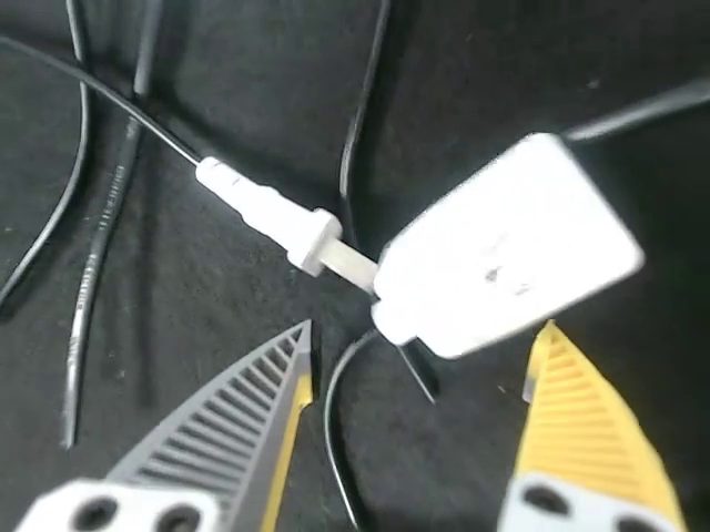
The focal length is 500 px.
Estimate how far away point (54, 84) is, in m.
0.152
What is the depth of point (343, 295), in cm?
14.1
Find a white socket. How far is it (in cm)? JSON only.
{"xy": [510, 261], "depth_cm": 10.0}
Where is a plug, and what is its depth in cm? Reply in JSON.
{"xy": [294, 222], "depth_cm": 12.0}
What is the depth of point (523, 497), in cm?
7.4
